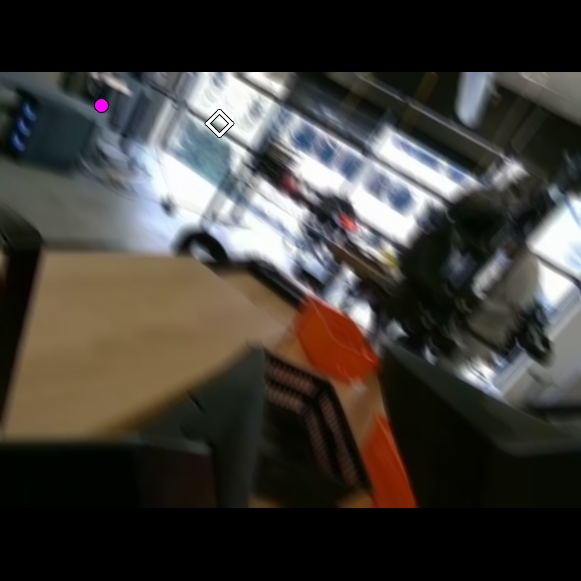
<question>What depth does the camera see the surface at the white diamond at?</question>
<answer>396 cm.</answer>
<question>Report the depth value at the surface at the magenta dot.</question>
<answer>339 cm.</answer>
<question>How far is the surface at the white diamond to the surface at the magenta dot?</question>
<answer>110 cm.</answer>
